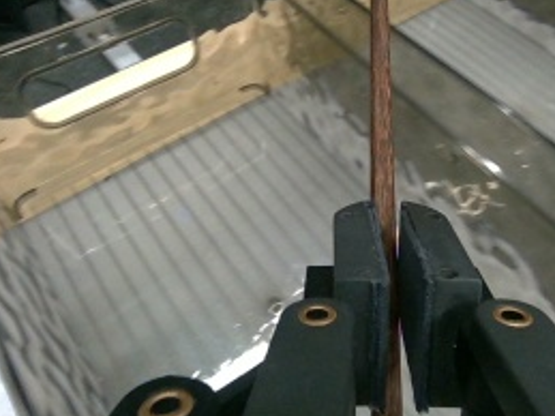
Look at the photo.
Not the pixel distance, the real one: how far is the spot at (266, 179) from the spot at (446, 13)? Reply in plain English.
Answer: Close to 191 mm.
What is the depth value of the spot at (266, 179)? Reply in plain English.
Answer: I'd say 248 mm.
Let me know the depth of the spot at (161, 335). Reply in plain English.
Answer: 208 mm.
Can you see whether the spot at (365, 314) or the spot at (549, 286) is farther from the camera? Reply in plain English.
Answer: Probably the spot at (549, 286).
